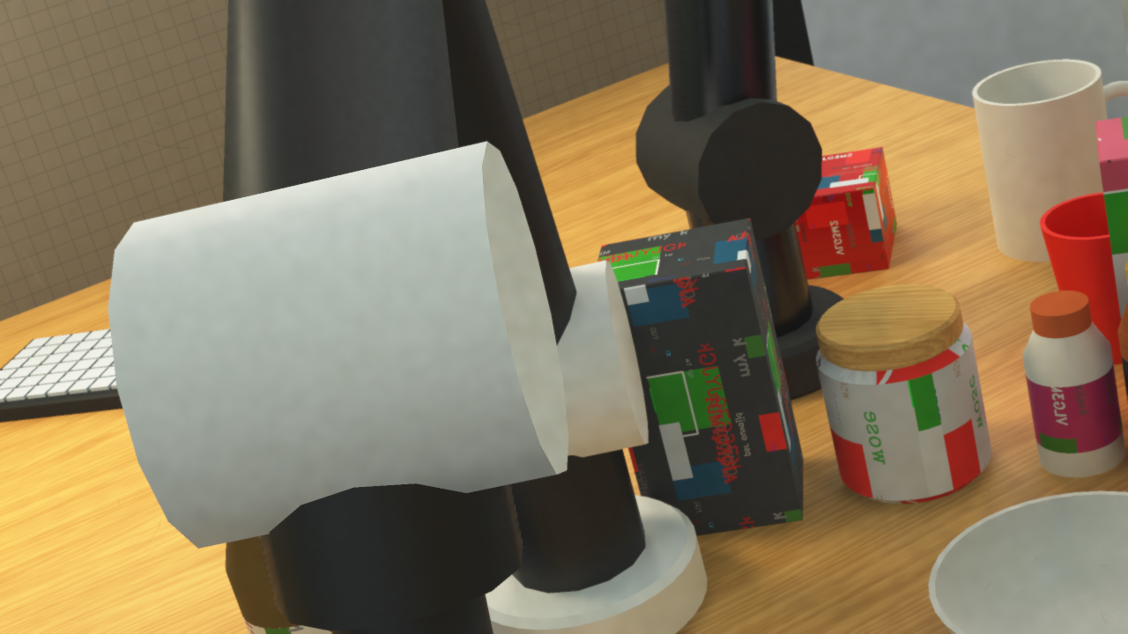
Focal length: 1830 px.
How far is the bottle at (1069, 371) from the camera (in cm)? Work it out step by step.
Real span ≈ 10.0 cm
Opposite edges: (1057, 292), (1085, 476)
Span in pixels = √((1085 - 1057)² + (476 - 292)²) = 186 px
Distance from the camera = focal length · real span / span in pixels = 1830 · 10.0 / 186 = 98.4 cm
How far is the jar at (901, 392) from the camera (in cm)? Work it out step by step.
Real span ≈ 12.0 cm
Opposite edges: (882, 287), (921, 501)
Span in pixels = √((921 - 882)² + (501 - 287)²) = 218 px
Distance from the camera = focal length · real span / span in pixels = 1830 · 12.0 / 218 = 100.7 cm
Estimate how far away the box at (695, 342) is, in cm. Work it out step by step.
Real span ≈ 16.8 cm
Opposite edges: (675, 231), (730, 530)
Span in pixels = √((730 - 675)² + (530 - 231)²) = 304 px
Distance from the camera = focal length · real span / span in pixels = 1830 · 16.8 / 304 = 101.1 cm
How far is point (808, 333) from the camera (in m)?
1.134
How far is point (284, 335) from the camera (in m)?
0.469
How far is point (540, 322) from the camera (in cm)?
52.9
